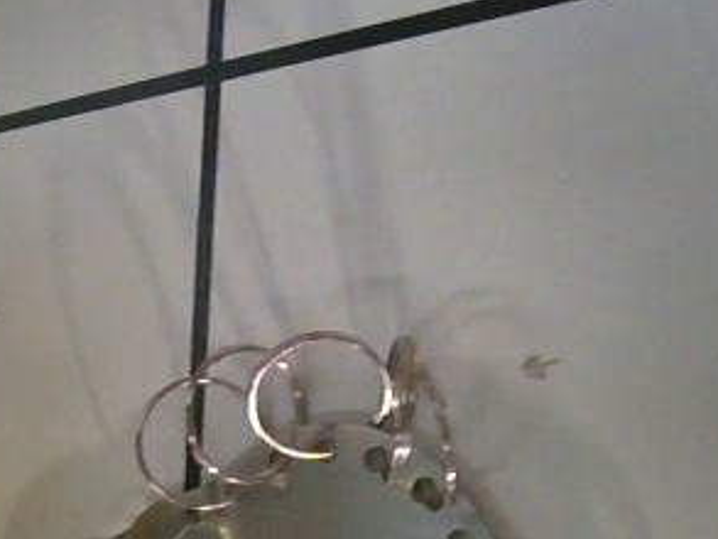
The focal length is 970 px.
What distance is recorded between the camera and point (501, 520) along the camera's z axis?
0.144 meters

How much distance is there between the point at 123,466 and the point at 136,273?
0.038 meters

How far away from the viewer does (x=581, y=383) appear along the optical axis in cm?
14.3

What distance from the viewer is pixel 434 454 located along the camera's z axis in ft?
0.494

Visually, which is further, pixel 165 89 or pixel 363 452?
pixel 165 89

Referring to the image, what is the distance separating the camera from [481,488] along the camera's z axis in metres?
0.146

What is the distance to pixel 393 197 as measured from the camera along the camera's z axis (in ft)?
0.541

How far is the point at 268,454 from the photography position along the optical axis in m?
0.163

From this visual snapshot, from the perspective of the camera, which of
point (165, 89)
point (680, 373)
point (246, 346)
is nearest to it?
point (680, 373)

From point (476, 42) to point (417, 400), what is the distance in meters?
0.059

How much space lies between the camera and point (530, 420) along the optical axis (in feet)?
0.477

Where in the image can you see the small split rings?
(256, 422)

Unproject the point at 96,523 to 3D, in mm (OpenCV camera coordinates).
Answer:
(-50, 49, 179)

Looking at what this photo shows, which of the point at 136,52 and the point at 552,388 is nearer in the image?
the point at 552,388

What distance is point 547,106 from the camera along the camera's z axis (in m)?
0.156

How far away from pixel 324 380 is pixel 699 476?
6.1 centimetres

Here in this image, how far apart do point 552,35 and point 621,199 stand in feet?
0.096

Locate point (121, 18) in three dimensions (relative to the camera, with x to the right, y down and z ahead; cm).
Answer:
(-4.9, -5.1, 20.4)
